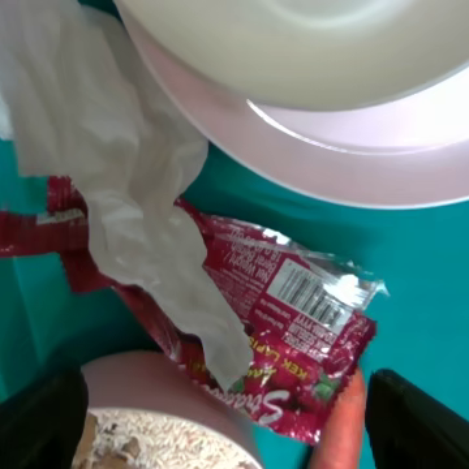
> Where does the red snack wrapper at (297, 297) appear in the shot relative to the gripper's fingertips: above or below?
above
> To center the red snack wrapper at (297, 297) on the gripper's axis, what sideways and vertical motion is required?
right: 2.8 cm, down: 2.2 cm
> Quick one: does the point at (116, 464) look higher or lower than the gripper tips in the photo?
lower
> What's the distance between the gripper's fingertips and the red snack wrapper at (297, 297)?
7.6 cm
